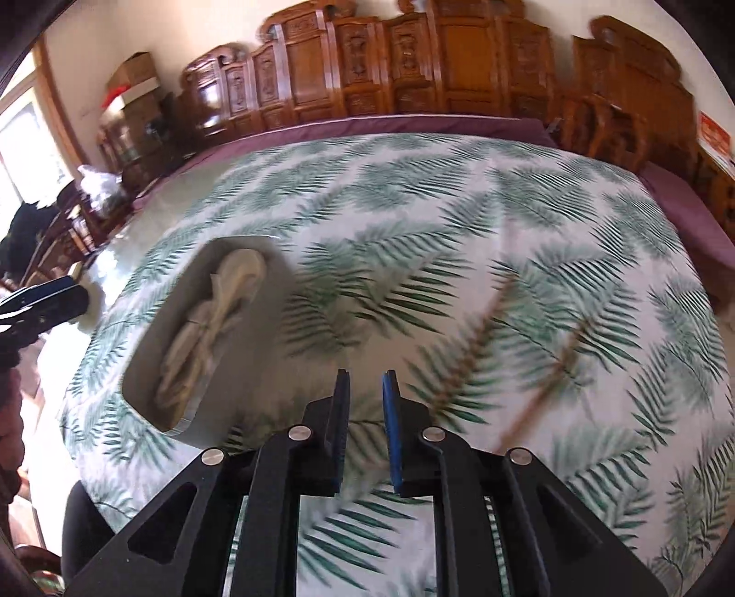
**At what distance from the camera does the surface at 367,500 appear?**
16.2 centimetres

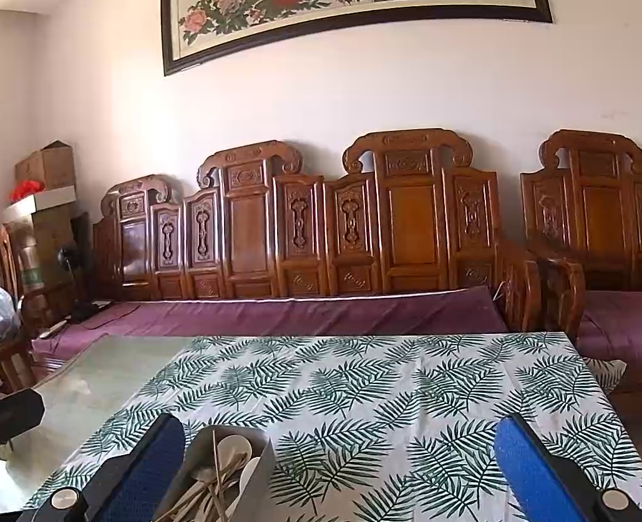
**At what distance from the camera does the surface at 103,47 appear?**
178.4 centimetres

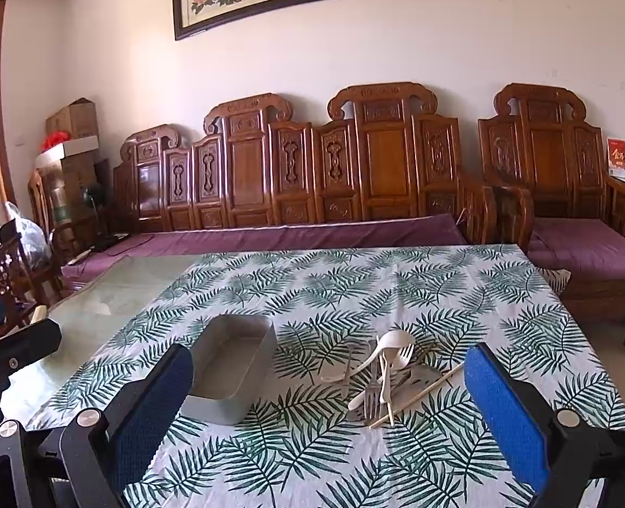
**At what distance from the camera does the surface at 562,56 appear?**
109.3 centimetres

